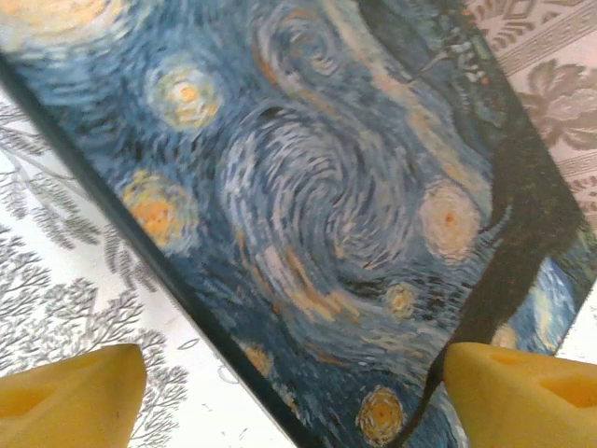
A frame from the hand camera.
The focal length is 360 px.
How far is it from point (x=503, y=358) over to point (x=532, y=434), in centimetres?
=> 1.6 centimeters
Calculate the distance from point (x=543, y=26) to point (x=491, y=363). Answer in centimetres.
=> 21.8 centimeters
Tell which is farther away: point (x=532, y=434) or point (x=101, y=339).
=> point (x=101, y=339)
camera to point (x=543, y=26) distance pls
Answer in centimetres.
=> 20.8 centimeters
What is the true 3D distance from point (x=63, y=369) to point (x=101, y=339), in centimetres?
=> 6.0 centimeters
